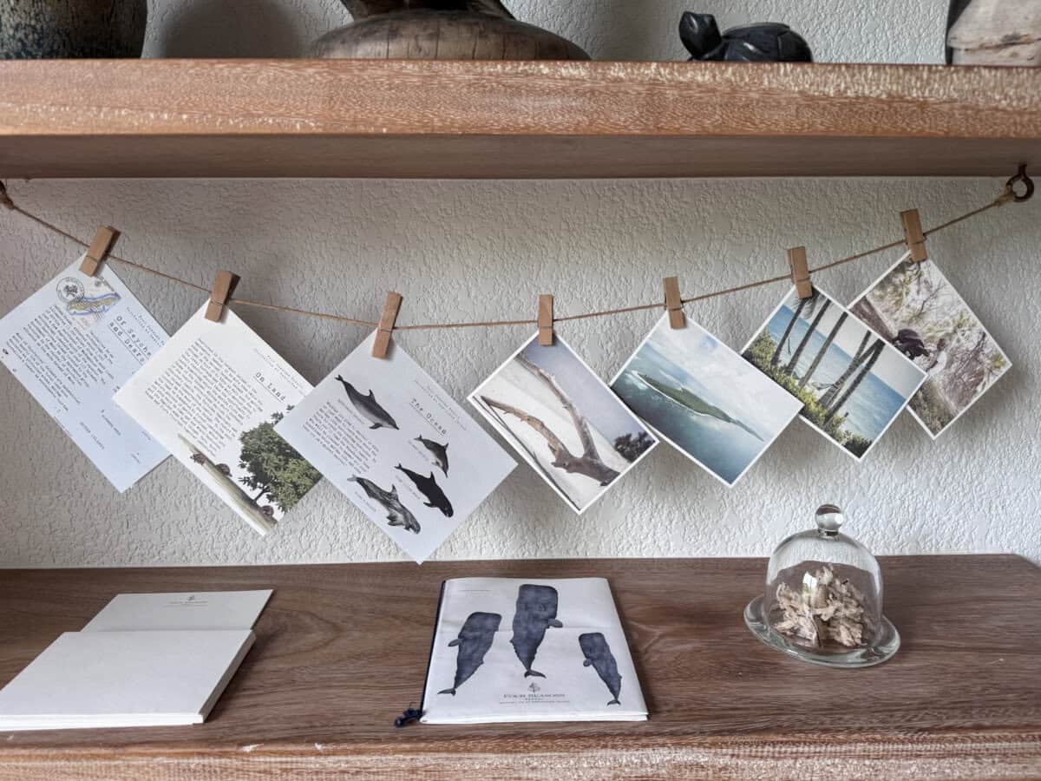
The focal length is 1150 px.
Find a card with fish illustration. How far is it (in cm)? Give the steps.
Pixel: (397, 447)
Edges: (321, 382), (473, 511)
Span in the image = √((473 − 321)² + (511 − 382)²) = 199 px
Real span ≈ 19.4 cm
Distance from the camera = focal length × real span / span in the image = 1150 × 19.4 / 199 = 112.1 cm
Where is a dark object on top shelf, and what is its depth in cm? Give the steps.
Pixel: (743, 42)
Edges: (680, 33), (812, 52)
Span in the image = √((812 − 680)² + (52 − 33)²) = 133 px
Real span ≈ 11.2 cm
Distance from the camera = focal length × real span / span in the image = 1150 × 11.2 / 133 = 96.8 cm
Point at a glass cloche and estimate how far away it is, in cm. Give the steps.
Pixel: (823, 600)
Edges: (796, 535), (853, 666)
Span in the image = √((853 − 796)² + (666 − 535)²) = 143 px
Real span ≈ 13.4 cm
Distance from the camera = focal length × real span / span in the image = 1150 × 13.4 / 143 = 107.8 cm
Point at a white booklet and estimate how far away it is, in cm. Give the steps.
Pixel: (529, 653)
Edges: (431, 649), (631, 659)
Span in the image = √((631 − 431)² + (659 − 649)²) = 200 px
Real span ≈ 18.0 cm
Distance from the camera = focal length × real span / span in the image = 1150 × 18.0 / 200 = 103.5 cm
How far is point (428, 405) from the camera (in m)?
1.125
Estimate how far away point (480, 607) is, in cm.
111.7
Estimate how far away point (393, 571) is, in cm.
121.9
